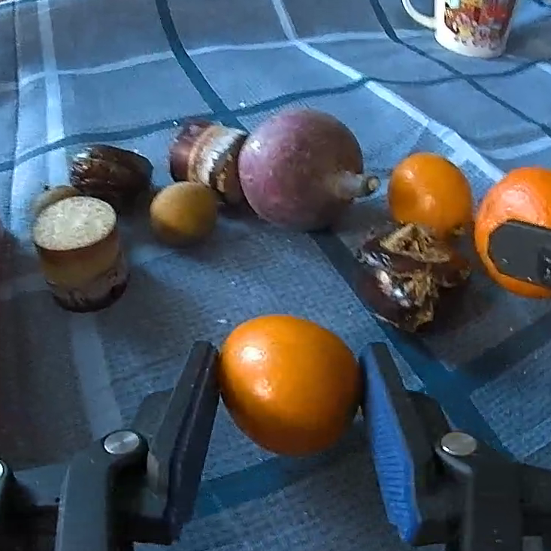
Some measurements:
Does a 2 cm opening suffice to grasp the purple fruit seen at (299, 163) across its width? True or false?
false

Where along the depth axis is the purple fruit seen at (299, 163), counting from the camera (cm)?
The purple fruit seen at (299, 163) sits about 17.1 cm away.

